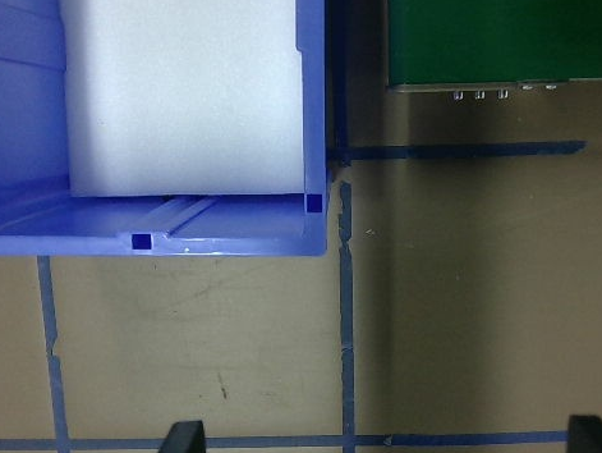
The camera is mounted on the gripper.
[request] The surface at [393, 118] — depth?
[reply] 0.444 metres.
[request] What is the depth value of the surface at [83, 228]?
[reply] 0.362 metres.
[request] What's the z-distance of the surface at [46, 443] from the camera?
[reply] 0.523 metres.
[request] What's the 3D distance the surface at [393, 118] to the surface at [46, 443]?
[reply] 0.401 metres.
